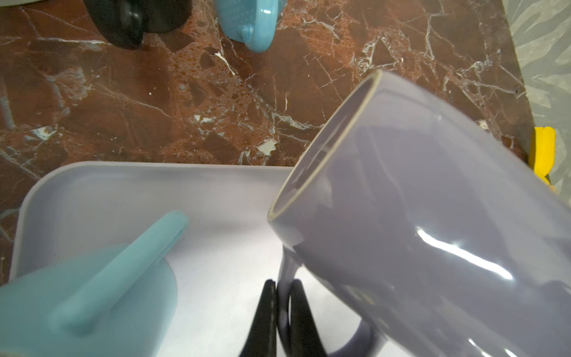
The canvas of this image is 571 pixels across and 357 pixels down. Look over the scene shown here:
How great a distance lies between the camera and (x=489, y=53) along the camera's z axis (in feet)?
1.269

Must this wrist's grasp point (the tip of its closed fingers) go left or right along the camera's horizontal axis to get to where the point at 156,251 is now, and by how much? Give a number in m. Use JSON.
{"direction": "left", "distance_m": 0.067}

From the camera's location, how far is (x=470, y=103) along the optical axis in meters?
0.340

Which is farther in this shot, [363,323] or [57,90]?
[57,90]

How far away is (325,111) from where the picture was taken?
23.9 cm

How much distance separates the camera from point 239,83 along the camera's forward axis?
208 millimetres

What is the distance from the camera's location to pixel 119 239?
0.152 metres

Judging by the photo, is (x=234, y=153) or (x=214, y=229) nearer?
(x=214, y=229)

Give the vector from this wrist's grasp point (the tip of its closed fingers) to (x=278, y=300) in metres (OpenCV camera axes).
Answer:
(-0.002, -0.002, -0.009)

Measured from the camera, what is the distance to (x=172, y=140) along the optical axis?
179 mm

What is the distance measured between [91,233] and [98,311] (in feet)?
0.337

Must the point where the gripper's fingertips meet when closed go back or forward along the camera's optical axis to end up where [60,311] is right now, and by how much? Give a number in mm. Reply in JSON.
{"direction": "back", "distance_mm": 24}

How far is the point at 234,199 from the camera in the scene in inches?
7.24

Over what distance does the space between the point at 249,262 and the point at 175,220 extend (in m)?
0.080

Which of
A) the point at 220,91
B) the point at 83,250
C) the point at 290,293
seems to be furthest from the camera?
the point at 220,91

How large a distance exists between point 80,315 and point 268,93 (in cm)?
20.4

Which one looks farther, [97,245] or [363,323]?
[97,245]

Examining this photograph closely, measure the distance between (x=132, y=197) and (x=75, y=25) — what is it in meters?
0.145

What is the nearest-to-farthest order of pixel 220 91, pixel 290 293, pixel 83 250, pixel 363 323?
pixel 363 323
pixel 290 293
pixel 83 250
pixel 220 91

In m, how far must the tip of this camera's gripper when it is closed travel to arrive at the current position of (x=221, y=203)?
0.107

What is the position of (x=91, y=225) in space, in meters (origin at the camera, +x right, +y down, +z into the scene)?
(-0.143, 0.033, 0.148)

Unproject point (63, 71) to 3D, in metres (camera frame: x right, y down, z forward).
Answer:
(-0.177, -0.080, 0.161)

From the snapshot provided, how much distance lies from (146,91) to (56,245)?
5.01 inches

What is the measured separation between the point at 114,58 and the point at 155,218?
0.135 m

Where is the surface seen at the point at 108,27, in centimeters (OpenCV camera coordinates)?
(-11.6, -9.2, 13.1)

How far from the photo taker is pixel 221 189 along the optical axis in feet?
0.596

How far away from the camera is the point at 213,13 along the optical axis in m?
0.211
